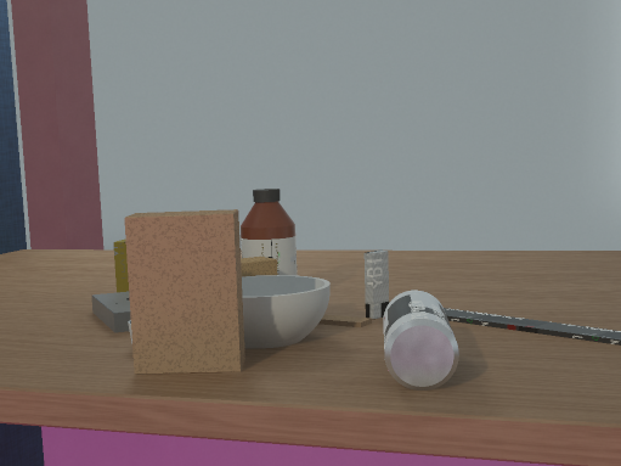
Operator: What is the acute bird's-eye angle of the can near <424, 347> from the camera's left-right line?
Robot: Approximately 86°.
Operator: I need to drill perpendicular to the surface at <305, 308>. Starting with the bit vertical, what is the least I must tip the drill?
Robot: Approximately 78°.
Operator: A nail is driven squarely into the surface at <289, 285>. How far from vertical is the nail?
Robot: Approximately 84°.
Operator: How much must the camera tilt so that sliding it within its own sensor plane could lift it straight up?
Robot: Approximately 6°.
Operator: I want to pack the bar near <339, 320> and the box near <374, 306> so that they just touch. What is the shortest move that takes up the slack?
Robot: Approximately 0.017 m.
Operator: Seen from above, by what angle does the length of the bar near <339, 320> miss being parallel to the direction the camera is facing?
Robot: Approximately 59°.
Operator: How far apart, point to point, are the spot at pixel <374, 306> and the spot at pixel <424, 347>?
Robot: Approximately 0.279 m.
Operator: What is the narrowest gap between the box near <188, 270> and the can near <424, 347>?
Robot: Approximately 0.115 m.
